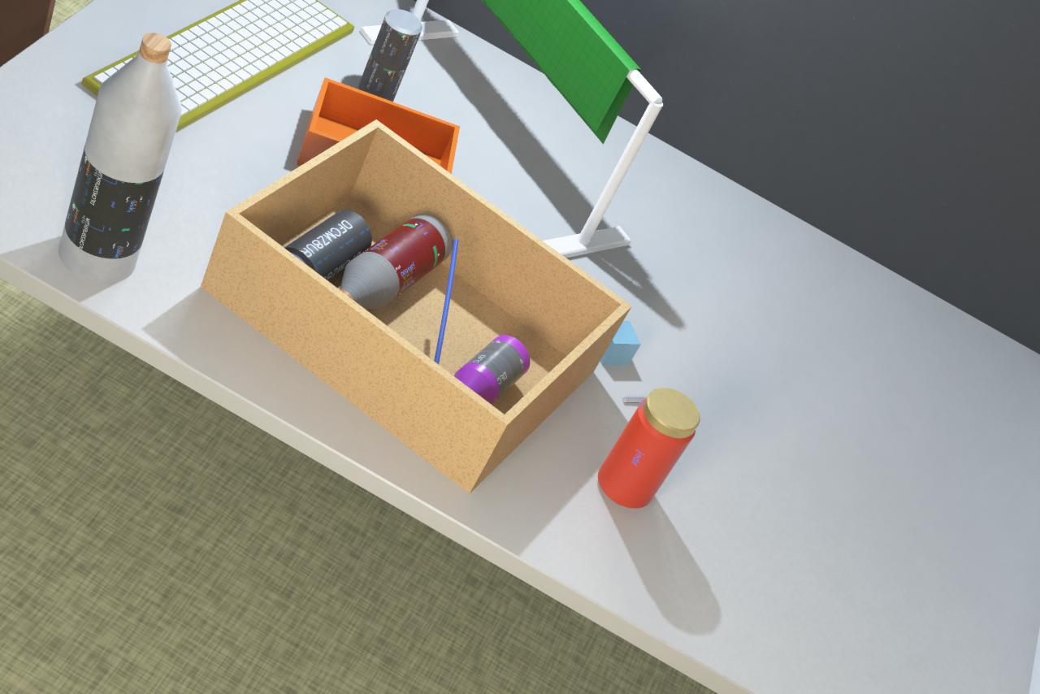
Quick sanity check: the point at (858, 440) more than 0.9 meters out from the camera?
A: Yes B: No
A
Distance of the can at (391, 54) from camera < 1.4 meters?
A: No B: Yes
A
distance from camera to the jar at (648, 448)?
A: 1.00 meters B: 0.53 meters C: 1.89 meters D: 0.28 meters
C
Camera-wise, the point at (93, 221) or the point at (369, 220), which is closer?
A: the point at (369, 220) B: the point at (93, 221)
B
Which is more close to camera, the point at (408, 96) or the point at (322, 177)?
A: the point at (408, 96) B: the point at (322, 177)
B
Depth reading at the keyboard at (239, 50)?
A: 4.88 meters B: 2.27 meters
B
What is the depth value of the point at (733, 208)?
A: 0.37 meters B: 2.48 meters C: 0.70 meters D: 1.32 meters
B
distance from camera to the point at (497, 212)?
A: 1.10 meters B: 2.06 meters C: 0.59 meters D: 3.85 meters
B
